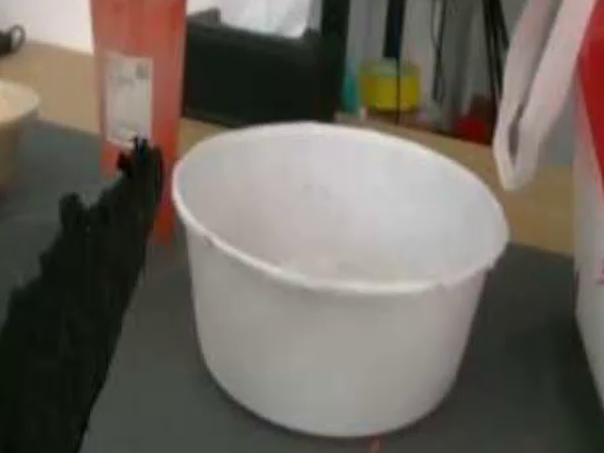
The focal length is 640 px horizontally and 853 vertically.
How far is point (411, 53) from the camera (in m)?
2.008
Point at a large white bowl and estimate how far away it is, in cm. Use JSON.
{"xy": [343, 245], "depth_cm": 55.2}
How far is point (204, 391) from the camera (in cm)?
42.0
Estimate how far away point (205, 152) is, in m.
0.488
